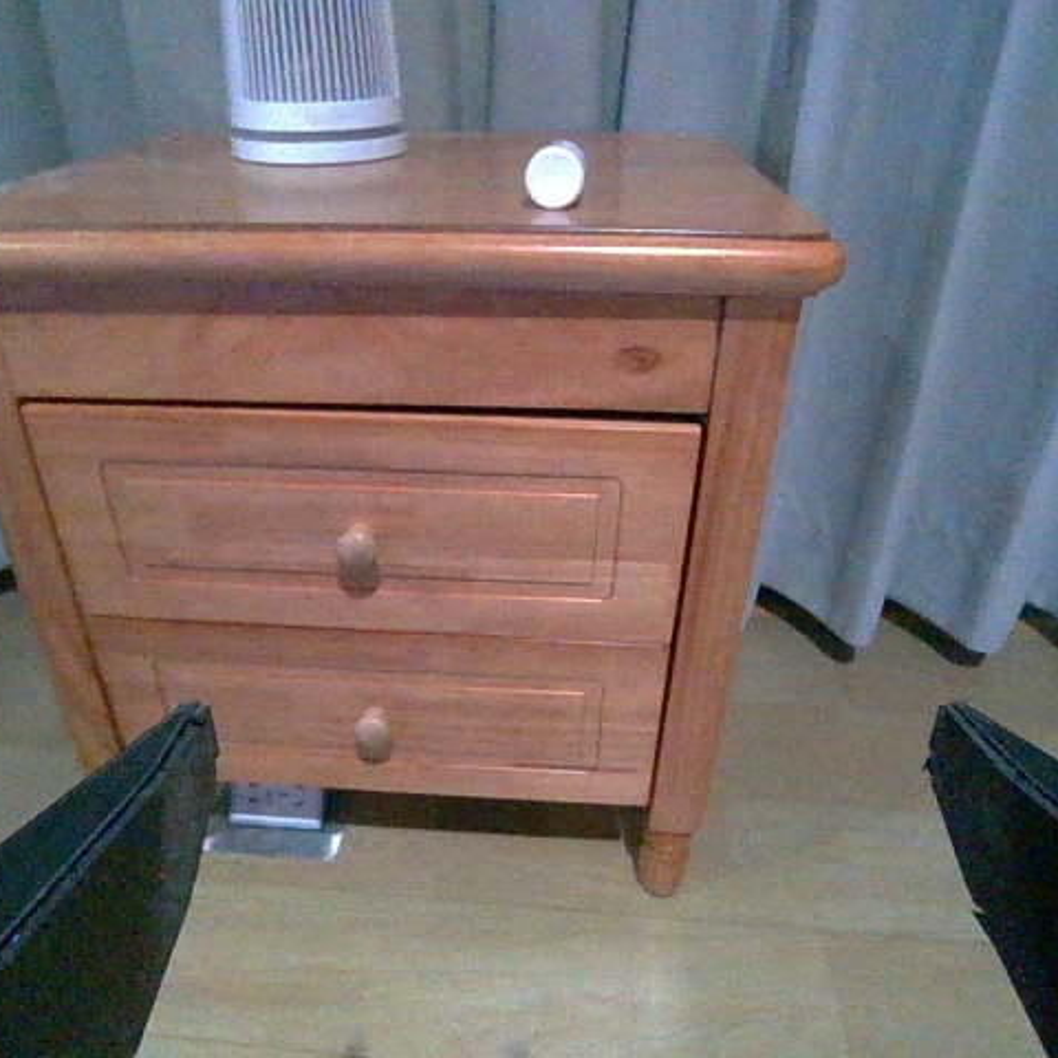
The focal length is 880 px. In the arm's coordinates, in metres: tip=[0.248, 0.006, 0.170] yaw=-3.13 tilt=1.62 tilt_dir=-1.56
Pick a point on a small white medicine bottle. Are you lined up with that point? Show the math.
Small white medicine bottle: at (556, 175)
Spot straight below the gripper: below the picture
Gap right in the picture ≈ 0.025 m
Gap up in the picture ≈ 0.419 m
Picture right, in the arm's axes = (cos(yaw), sin(yaw)) = (cos(-3.13), sin(-3.13)) = (-1.000, -0.012)
Picture up, in the arm's axes = (-sin(yaw), cos(yaw)) = (0.012, -1.000)
Move = gap right × picture right + gap up × picture up = 0.025 × (-1.000, -0.012) + 0.419 × (0.012, -1.000) = (-0.020, -0.419) m
New position = tip + move = (0.248, 0.006) + (-0.020, -0.419) = (0.228, -0.413) m
Distance to move = √((-0.020)² + (-0.419)²) = 0.419 m
Lined up (within 0.02 m)? 0.419 ≥ 0.02, so no
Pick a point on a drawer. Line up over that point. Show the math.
Drawer: at (360, 527)
Spot straight below the gripper: below the picture
Gap right in the picture ≈ -0.093 m
Gap up in the picture ≈ 0.382 m
Picture right, in the arm's axes = (cos(yaw), sin(yaw)) = (cos(-3.13), sin(-3.13)) = (-1.000, -0.012)
Picture up, in the arm's axes = (-sin(yaw), cos(yaw)) = (0.012, -1.000)
Move = gap right × picture right + gap up × picture up = -0.093 × (-1.000, -0.012) + 0.382 × (0.012, -1.000) = (0.098, -0.381) m
New position = tip + move = (0.248, 0.006) + (0.098, -0.381) = (0.346, -0.375) m
Distance to move = √(0.098² + (-0.381)²) = 0.393 m
Already lined up (within 0.02 m)? 0.393 ≥ 0.02, so no
